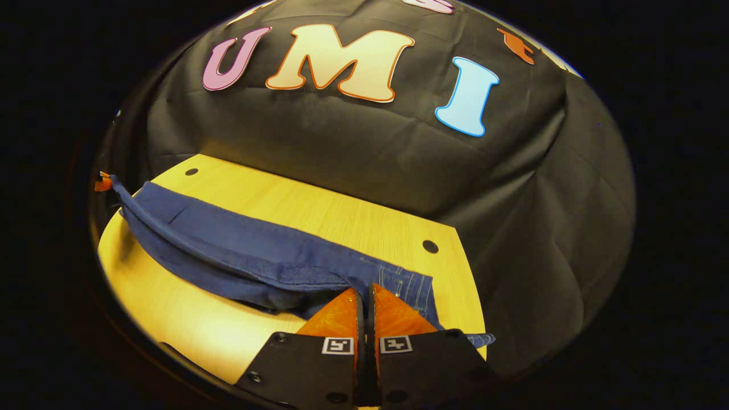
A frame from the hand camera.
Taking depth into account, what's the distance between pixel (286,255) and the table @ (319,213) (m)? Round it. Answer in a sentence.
As the crow flies, pixel (286,255) to the table @ (319,213) is 0.18 meters.
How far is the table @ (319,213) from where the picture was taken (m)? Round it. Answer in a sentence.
From where the picture was taken, the table @ (319,213) is about 0.49 meters away.
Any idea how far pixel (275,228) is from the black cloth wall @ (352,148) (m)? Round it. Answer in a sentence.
A string stretched from pixel (275,228) to the black cloth wall @ (352,148) would measure 0.33 meters.
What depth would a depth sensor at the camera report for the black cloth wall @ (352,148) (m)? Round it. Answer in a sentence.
The estimated depth of the black cloth wall @ (352,148) from the camera is 0.50 meters.
